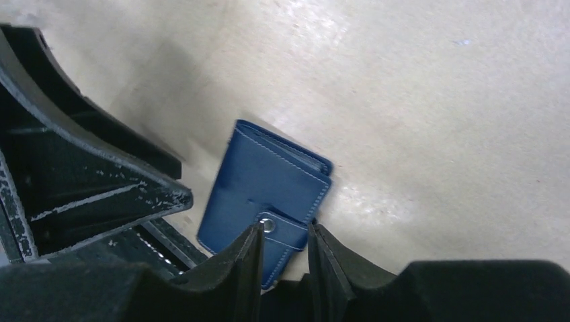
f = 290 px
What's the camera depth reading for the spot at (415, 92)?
16.8 cm
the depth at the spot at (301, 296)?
21.0 cm
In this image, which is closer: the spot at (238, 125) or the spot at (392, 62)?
The spot at (392, 62)
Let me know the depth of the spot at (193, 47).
20.8 cm
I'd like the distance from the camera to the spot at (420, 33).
16.0 cm
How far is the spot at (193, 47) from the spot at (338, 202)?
15.2 cm
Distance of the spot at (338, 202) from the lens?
20.2 cm
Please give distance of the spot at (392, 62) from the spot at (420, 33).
2.0 cm
